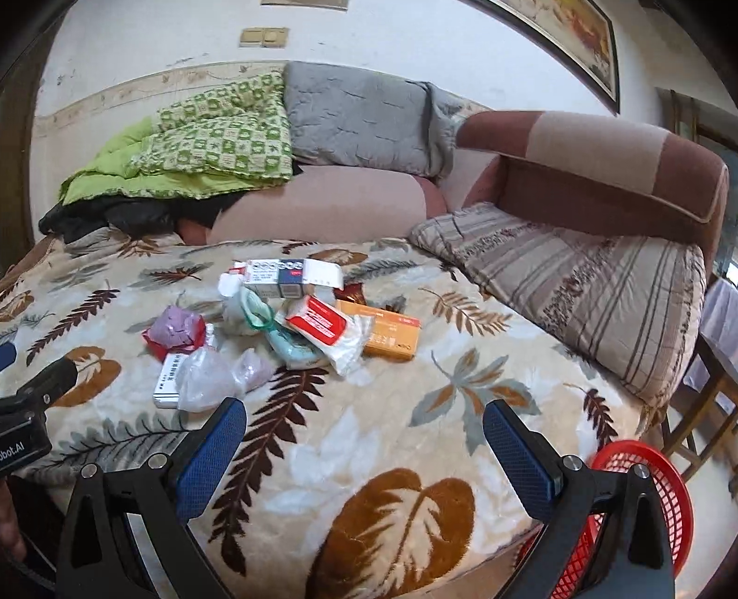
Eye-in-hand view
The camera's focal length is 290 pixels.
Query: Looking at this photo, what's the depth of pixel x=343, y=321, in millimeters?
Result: That's 309 millimeters.
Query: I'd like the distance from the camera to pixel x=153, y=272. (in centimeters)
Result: The depth is 44 centimeters.
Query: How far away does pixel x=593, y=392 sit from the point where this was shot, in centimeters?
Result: 29 centimeters.
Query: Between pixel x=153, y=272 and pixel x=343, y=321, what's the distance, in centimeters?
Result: 42 centimeters or so.
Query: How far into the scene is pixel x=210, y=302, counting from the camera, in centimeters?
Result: About 38 centimeters from the camera.
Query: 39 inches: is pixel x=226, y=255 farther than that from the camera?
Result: no
